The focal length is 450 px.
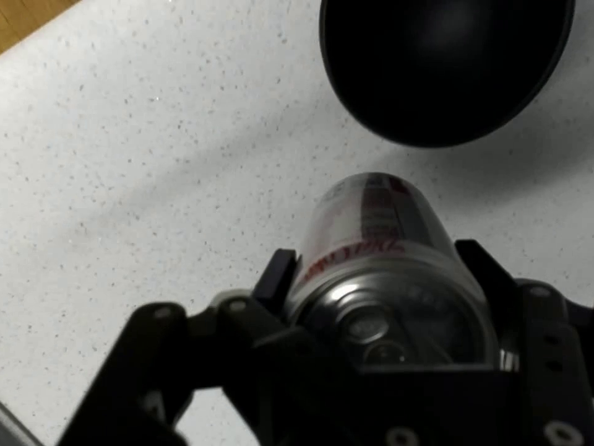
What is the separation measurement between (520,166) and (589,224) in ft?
0.23

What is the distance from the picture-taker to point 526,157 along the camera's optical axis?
12.01 inches

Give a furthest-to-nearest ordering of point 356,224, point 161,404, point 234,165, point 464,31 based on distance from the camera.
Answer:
point 234,165, point 464,31, point 356,224, point 161,404

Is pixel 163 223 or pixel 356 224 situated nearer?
pixel 356 224

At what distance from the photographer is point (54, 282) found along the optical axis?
33.4cm

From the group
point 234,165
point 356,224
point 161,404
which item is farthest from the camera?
point 234,165

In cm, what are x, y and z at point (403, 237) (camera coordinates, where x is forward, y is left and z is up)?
(13.0, -3.0, -0.4)

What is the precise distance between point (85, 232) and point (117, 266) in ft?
0.11

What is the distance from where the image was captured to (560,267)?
335mm

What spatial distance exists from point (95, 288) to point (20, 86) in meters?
0.15

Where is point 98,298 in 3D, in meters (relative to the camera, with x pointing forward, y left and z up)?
(0.338, 0.149, -0.056)

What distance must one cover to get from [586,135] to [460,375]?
0.892 ft

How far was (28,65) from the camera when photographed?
282 millimetres

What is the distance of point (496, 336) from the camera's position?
125mm

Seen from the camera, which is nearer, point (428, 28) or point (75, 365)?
point (428, 28)

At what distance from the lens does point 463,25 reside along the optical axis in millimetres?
255

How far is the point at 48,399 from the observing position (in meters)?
0.37

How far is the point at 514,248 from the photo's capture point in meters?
0.33

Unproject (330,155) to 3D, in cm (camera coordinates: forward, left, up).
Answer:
(30.2, -2.2, 4.5)

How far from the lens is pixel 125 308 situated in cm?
34.1

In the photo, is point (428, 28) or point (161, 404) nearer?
point (161, 404)

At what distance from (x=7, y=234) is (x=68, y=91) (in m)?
0.12
